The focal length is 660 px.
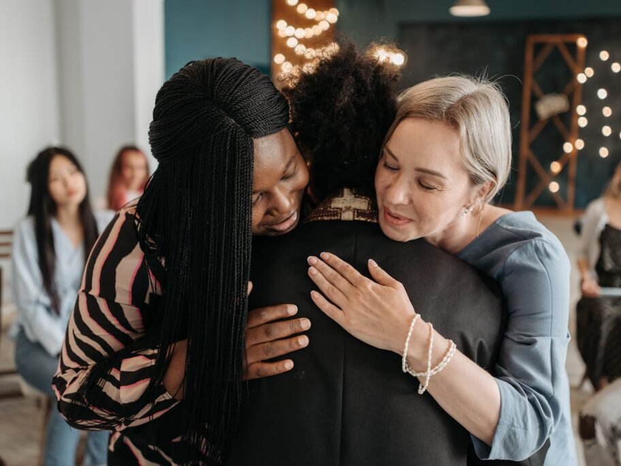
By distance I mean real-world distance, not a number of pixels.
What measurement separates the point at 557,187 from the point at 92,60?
21.4 ft

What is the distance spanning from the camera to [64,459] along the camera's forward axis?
2629mm

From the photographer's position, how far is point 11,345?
180 inches

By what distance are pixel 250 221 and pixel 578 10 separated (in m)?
8.79

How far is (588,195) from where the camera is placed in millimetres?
8954

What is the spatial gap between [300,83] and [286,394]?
529 millimetres

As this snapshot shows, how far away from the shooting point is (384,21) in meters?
8.77

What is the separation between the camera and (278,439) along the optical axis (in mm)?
979

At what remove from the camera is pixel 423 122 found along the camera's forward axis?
1.05 meters

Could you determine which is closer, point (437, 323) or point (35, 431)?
point (437, 323)

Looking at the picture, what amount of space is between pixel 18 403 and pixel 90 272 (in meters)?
2.97

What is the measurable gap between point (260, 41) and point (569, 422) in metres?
5.72

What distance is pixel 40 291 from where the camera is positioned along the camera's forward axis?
2.85 metres

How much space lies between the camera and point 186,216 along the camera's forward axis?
1.03m

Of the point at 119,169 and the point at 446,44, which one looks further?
the point at 446,44

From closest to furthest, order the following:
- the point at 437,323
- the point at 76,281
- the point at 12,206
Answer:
1. the point at 437,323
2. the point at 76,281
3. the point at 12,206

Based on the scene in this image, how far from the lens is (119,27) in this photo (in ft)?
15.4

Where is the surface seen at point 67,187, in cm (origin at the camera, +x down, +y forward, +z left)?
(-21, 297, 111)

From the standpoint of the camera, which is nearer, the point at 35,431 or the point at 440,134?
the point at 440,134

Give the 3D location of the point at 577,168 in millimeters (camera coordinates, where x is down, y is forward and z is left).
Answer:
(-874, 8937, -3629)

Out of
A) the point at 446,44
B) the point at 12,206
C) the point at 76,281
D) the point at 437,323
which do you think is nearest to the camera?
the point at 437,323

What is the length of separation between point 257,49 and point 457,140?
562 centimetres

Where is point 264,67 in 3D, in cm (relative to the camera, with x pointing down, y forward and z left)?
(-164, 651, 46)
